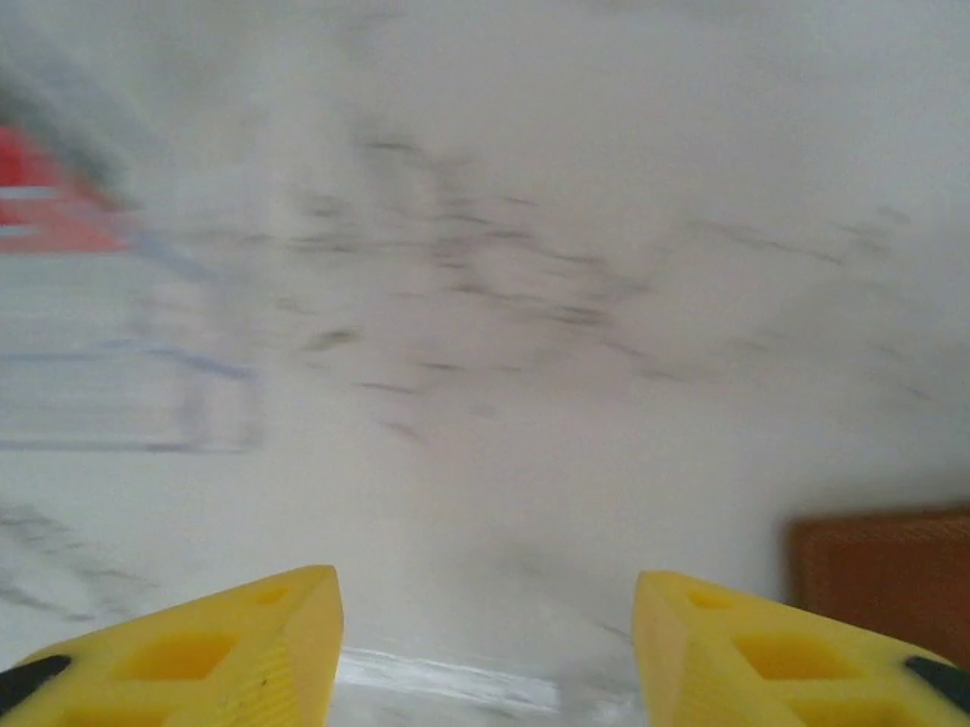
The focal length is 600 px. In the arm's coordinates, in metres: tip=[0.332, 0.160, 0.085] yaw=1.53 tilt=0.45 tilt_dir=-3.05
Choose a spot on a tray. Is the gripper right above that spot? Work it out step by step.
Tray: pixel (91, 349)
Spot straight below the gripper: (506, 499)
Error right in the image: about -0.123 m
Error up in the image: about 0.042 m
Image right, in the arm's axes = (cos(yaw), sin(yaw)) = (cos(1.53), sin(1.53)) = (0.041, 0.999)
Image up, in the arm's axes = (-sin(yaw), cos(yaw)) = (-0.999, 0.041)
Move = error right * image right + error up * image up = -0.123 * (0.041, 0.999) + 0.042 * (-0.999, 0.041) = (-0.047, -0.121) m
Target = tip + move = (0.332, 0.160) + (-0.047, -0.121) = (0.285, 0.039) m
Length of the move = sqrt((-0.047)^2 + (-0.121)^2) = 0.130 m
Lined up (within 0.02 m)? 0.130 >= 0.02, so no
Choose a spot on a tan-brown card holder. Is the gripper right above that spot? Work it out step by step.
Tan-brown card holder: pixel (887, 576)
Spot straight below the gripper: (506, 499)
Error right in the image: about 0.103 m
Error up in the image: about -0.019 m
Image right, in the arm's axes = (cos(yaw), sin(yaw)) = (cos(1.53), sin(1.53)) = (0.041, 0.999)
Image up, in the arm's axes = (-sin(yaw), cos(yaw)) = (-0.999, 0.041)
Move = error right * image right + error up * image up = 0.103 * (0.041, 0.999) + (-0.019) * (-0.999, 0.041) = (0.023, 0.102) m
Target = tip + move = (0.332, 0.160) + (0.023, 0.102) = (0.355, 0.262) m
Length of the move = sqrt(0.023^2 + 0.102^2) = 0.105 m
Lined up (within 0.02 m)? 0.105 >= 0.02, so no
